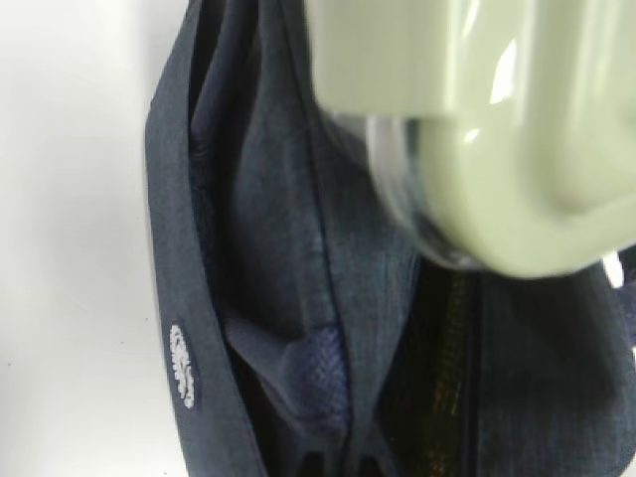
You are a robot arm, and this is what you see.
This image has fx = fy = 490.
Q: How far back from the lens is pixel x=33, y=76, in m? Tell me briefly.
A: Somewhere near 0.315 meters.
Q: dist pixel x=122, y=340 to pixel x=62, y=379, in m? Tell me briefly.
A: Approximately 0.041 meters.
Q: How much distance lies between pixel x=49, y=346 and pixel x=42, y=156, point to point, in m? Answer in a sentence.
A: I get 0.118 meters.
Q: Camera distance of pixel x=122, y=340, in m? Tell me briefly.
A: 0.308 meters from the camera.
